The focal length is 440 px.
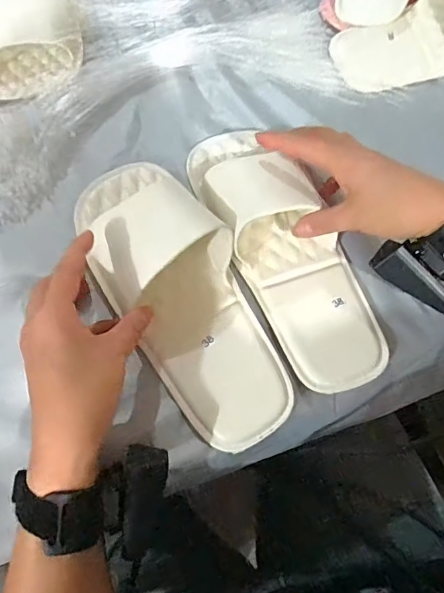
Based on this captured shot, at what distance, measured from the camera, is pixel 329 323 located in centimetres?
38.2

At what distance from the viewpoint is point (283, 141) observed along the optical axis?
38.3cm

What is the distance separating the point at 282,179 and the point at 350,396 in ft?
0.651

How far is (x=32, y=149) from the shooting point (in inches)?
16.61

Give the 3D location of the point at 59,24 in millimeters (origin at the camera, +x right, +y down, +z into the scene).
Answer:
(-179, -298, 487)

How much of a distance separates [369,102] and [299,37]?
4.45 inches

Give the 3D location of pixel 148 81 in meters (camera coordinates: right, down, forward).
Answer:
(-0.079, -0.232, 0.479)

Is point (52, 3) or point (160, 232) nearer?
point (160, 232)

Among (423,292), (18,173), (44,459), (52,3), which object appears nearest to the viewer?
(44,459)

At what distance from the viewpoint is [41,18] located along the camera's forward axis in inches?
18.77

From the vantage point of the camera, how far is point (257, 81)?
19.21 inches

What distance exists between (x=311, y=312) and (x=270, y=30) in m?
0.343

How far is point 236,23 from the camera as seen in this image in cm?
51.3

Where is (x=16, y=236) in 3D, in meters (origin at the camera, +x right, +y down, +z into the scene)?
(-0.191, -0.055, 0.413)

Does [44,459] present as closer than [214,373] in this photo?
Yes

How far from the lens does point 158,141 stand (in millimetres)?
459

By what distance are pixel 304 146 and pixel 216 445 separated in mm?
256

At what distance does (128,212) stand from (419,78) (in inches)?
14.50

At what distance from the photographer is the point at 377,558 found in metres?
0.393

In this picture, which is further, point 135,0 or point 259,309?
point 135,0

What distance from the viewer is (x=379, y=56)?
507 mm

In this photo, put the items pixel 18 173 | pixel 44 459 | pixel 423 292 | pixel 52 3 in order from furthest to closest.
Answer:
pixel 52 3
pixel 18 173
pixel 423 292
pixel 44 459

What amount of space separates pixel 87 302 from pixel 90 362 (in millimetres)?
104
